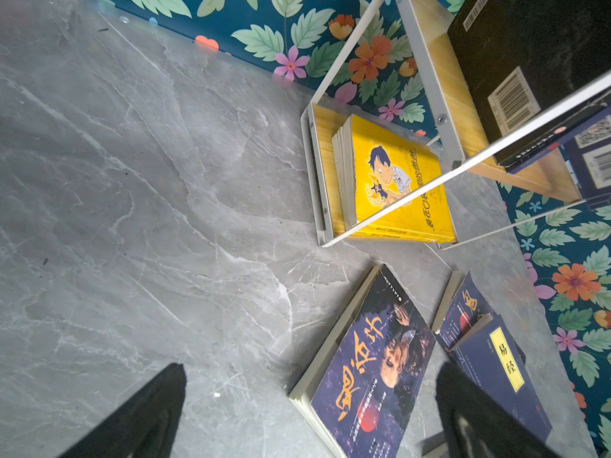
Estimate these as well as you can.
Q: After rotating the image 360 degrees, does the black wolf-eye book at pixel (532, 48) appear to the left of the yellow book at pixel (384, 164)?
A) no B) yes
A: A) no
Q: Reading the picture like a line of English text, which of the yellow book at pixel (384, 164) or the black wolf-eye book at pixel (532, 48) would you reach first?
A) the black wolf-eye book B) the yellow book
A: B) the yellow book
